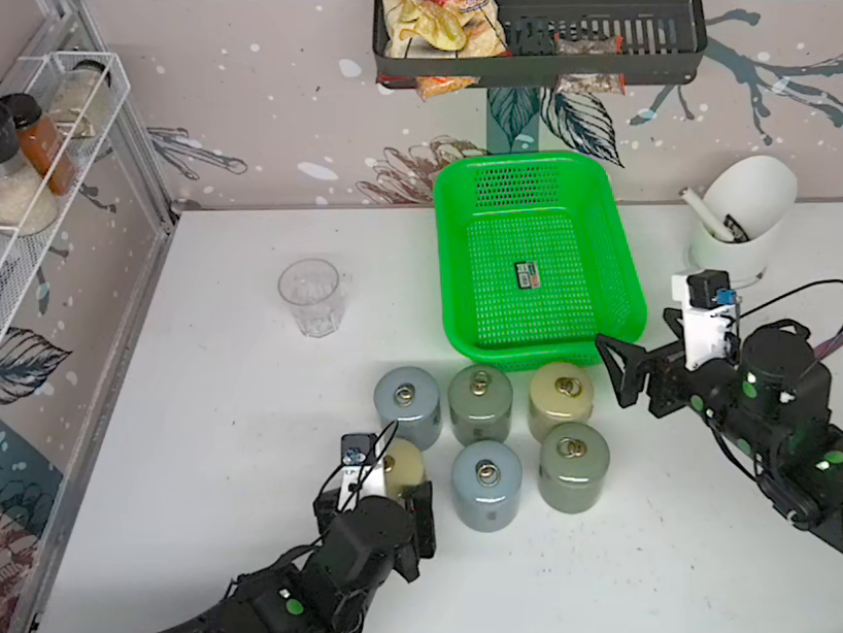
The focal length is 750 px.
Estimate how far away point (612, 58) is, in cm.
92.4
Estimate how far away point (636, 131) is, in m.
1.189
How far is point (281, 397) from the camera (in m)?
1.018
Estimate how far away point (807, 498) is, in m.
0.600
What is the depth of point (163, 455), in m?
0.957
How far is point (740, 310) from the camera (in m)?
0.667
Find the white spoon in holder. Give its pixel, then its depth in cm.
(732, 227), 113.5 cm
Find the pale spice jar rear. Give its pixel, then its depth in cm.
(81, 95), 86.1 cm
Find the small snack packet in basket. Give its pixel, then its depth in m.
(586, 80), 0.905 m
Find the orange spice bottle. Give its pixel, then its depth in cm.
(41, 142), 76.6 cm
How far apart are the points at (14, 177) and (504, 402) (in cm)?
57.9
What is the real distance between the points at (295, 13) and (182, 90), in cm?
23.3
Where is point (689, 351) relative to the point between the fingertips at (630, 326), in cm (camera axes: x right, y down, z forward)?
3.7, 1.6, -10.0
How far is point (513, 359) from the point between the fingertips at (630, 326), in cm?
18.2
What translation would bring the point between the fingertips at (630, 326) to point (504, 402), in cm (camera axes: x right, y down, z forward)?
-13.2, 10.2, 11.4
